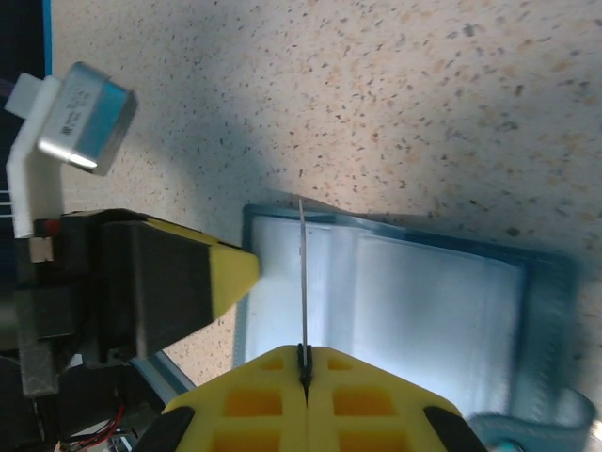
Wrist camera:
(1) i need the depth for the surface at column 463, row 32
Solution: Estimated at 5 in.
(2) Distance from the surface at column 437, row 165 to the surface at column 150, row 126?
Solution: Close to 10 in.
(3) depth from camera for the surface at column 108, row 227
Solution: Looks like 6 in.
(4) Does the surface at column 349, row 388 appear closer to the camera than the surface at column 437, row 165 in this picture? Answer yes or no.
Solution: yes
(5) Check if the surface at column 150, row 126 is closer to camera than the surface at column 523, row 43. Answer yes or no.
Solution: no
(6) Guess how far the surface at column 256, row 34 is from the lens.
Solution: I'd estimate 8 in.
